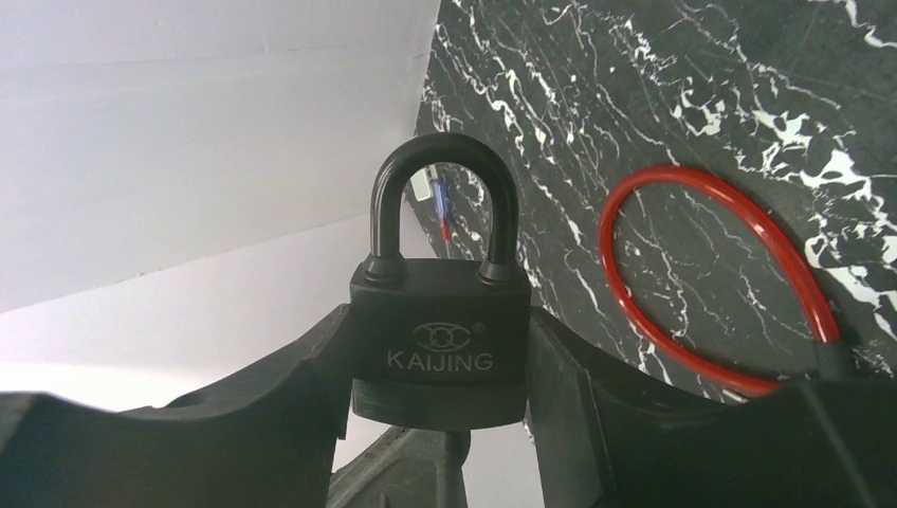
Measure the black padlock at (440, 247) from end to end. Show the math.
True span ≈ 8.9 cm
Opposite edges: (440, 133), (440, 430)
Span in the image = 430 − 133 = 297 px
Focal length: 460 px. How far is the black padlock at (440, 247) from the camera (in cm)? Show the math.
Distance = focal length × true span / span in the image = 460 × 8.9 / 297 = 13.8 cm
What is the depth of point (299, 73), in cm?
61.0
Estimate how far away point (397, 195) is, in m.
0.124
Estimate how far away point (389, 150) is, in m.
0.829
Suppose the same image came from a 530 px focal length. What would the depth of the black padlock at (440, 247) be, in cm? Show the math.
Distance = focal length × true span / span in the image = 530 × 8.9 / 297 = 15.9 cm
